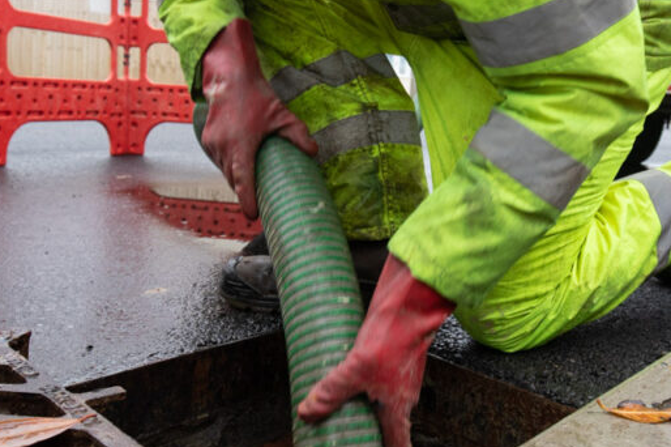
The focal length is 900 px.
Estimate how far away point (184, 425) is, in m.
1.13
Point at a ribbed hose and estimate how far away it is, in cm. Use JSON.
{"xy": [319, 347], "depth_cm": 92.1}
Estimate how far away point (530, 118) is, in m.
0.88
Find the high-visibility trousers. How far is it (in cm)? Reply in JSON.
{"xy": [452, 113], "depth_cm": 118.6}
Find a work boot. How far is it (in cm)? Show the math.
Location: (263, 286)
Endpoints: (221, 284), (384, 260)
Apparent size = sqrt((384 - 221)**2 + (284 - 260)**2) = 165 px
Real size ~ 24.4 cm
Depth = focal length * real size / apparent size = 900 * 24.4 / 165 = 133.1 cm
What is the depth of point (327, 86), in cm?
130.6
